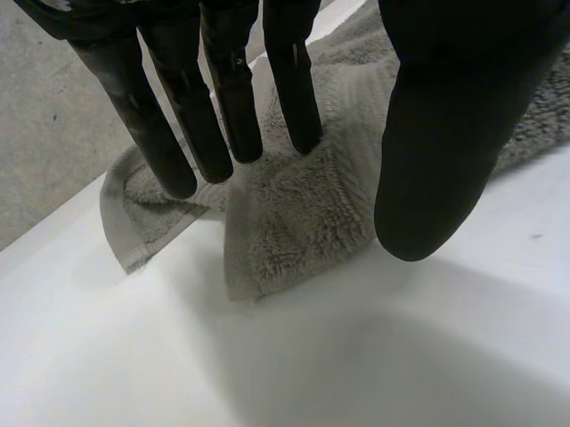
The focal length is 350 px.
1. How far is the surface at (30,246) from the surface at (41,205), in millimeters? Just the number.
91
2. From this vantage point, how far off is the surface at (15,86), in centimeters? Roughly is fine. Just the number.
46
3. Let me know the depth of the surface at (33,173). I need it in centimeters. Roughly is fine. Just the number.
49
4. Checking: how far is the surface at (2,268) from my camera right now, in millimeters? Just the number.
428
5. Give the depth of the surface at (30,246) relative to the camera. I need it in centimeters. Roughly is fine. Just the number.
44
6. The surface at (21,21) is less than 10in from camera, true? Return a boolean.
False
